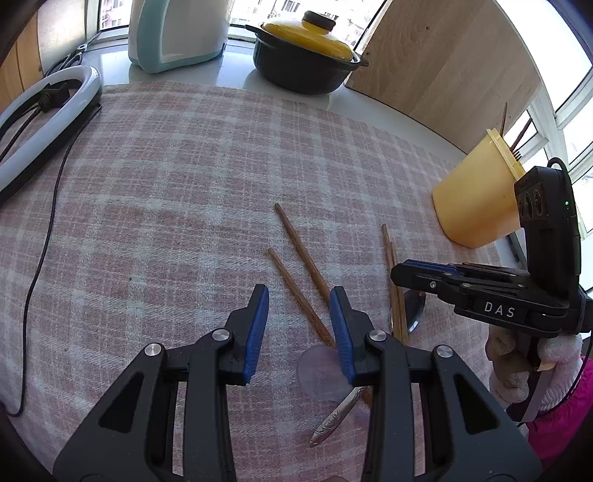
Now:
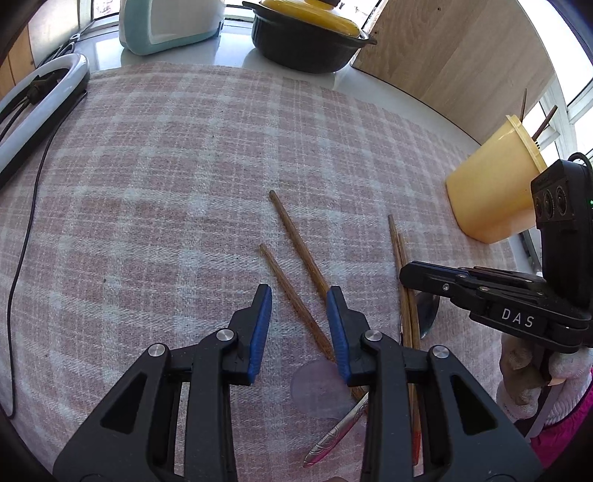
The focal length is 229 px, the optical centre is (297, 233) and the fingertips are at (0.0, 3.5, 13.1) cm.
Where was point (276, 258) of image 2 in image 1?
[282, 261]
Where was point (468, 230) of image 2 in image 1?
[453, 236]
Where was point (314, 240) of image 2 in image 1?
[313, 246]
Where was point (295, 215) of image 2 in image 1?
[296, 224]
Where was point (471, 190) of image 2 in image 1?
[455, 198]
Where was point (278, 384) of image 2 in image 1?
[285, 368]
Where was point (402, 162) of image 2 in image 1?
[390, 177]
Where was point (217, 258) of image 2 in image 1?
[231, 260]
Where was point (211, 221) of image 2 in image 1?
[226, 229]
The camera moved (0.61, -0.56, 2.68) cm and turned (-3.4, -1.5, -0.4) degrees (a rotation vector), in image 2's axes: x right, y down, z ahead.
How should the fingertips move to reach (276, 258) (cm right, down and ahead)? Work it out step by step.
In image 1: (282, 261)
Lens distortion: small
Without the rotation = (282, 261) rotated by (3.4, 1.5, 0.4) degrees = (288, 247)
Disparity in x = 288 - 276 = 12 px
Pixels from centre = 288 - 297 = -9 px
Depth = (focal length * move right - pixels from centre * move ahead) / disparity = (229 * 0.61 - (-9) * 2.68) / 12 = (139.69 - (-24.12)) / 12 = 163.81 / 12 = 13.7 cm
Right of the camera = (x - centre x) * depth / focal length = (276 - 297) * 13.7 / 229 = -1.3 cm
Down from the camera = (y - centre y) * depth / focal length = (258 - 233) * 13.7 / 229 = 1.5 cm
Offset = (right, down, depth) - fingertips = (-1.3, 1.5, 13.7) - (0.0, 3.5, 13.1) = (-1.3, -2.0, 0.6) cm
Between the fingers? maybe
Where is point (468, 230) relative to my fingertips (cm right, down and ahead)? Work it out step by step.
In image 1: (453, 236)
Lens distortion: too large to triangulate
Depth by eye ≈ 22.5 cm
Right of the camera ≈ 21.2 cm
Down from the camera ≈ -0.4 cm
Offset = (right, down, depth) - fingertips = (21.2, -0.4, 22.5) - (0.0, 3.5, 13.1) = (21.2, -3.9, 9.4) cm
Between the fingers? no
